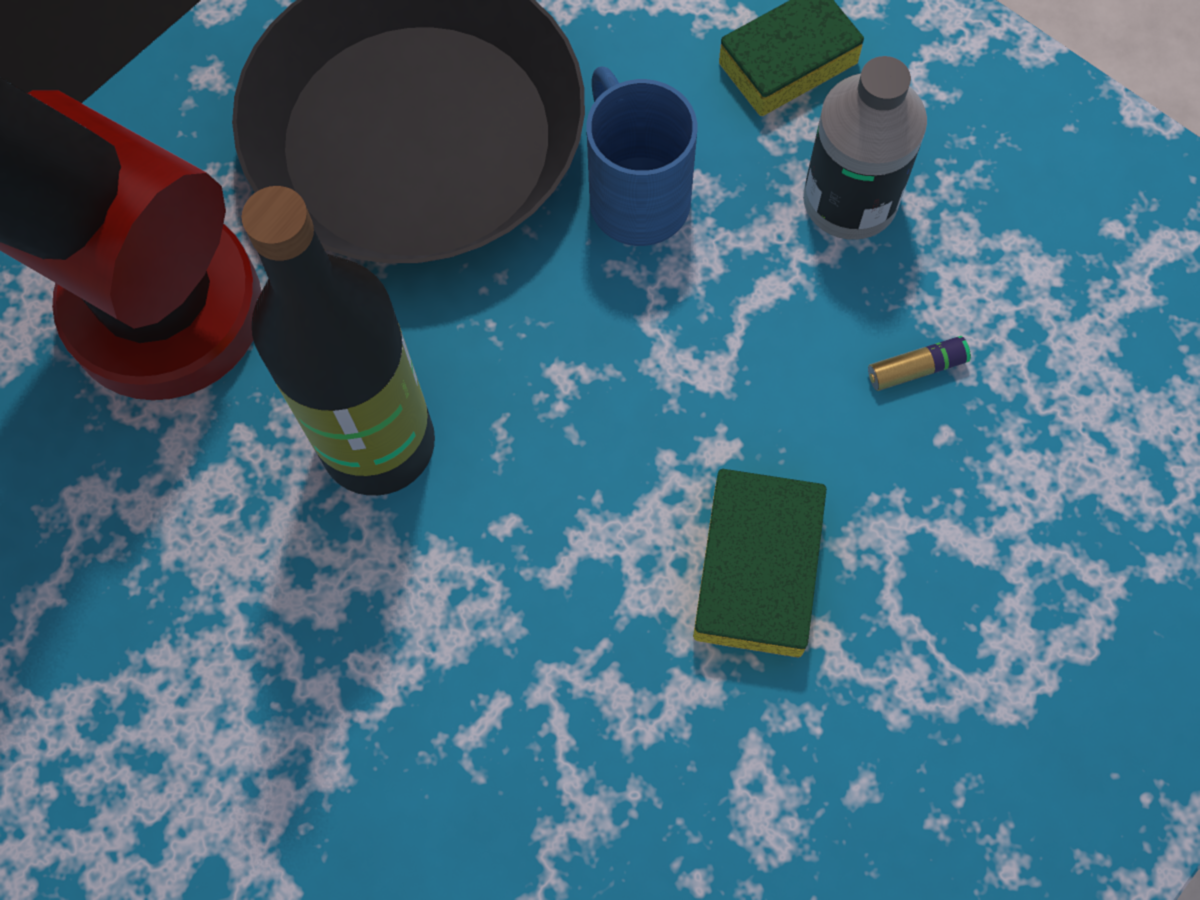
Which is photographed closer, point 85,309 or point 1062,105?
point 85,309

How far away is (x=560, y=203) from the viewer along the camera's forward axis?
1016 mm

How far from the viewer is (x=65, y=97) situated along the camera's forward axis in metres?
0.86

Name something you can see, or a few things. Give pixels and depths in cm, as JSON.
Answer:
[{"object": "battery", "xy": [919, 363], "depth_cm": 95.2}, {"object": "pan", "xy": [410, 120], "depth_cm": 103.6}]

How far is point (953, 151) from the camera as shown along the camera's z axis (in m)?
1.03

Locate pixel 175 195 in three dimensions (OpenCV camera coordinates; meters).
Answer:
(-0.239, -0.144, 0.824)

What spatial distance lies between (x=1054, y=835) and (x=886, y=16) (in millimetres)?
583

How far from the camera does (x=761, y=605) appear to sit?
2.907ft

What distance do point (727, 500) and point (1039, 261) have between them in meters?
0.28

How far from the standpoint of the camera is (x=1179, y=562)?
92.2 cm

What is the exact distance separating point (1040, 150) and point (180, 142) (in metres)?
0.61

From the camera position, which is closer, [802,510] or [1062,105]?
[802,510]

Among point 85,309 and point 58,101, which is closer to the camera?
point 58,101

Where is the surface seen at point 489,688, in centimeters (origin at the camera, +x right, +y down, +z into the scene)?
(-6.8, 14.7, 90.1)

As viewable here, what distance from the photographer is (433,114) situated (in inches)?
40.86

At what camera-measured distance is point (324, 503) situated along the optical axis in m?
0.94

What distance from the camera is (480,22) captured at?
1051mm

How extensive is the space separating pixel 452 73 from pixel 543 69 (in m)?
0.07
